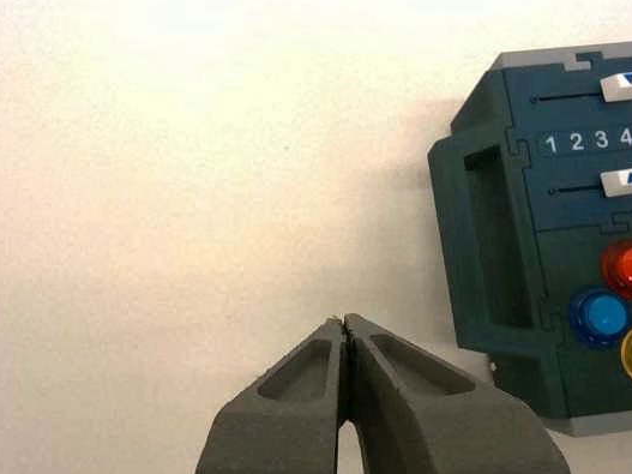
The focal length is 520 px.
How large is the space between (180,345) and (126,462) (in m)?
0.086

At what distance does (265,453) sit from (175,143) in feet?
1.154

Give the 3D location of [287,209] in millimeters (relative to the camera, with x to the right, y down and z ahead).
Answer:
(-21, -20, 386)

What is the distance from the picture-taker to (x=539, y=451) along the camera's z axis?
2.81 inches

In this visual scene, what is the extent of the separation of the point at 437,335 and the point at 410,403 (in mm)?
297

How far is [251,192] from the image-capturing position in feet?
1.272

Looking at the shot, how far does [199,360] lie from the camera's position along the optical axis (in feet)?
1.184

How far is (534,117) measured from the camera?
0.311 metres

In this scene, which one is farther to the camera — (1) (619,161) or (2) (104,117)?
(2) (104,117)

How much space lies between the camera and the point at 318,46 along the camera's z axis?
41.5cm

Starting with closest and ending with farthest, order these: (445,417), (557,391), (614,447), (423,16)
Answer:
(445,417) → (557,391) → (614,447) → (423,16)

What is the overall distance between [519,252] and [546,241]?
16mm

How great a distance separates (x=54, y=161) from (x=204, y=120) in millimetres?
117

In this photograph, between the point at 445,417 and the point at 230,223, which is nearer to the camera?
the point at 445,417

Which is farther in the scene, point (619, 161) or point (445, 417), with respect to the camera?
point (619, 161)

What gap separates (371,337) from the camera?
12.0cm

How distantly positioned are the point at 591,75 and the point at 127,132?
321 millimetres

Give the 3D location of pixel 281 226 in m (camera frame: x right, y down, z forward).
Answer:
(-0.026, -0.008, 0.383)

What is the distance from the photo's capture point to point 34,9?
1.362 ft

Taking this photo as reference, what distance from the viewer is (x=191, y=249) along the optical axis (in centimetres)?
37.7

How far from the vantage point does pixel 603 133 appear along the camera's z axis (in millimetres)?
310

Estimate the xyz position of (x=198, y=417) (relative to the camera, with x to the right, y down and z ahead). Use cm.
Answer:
(-8.1, 12.4, 35.3)

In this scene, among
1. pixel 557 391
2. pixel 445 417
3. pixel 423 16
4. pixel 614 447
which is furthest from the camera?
pixel 423 16
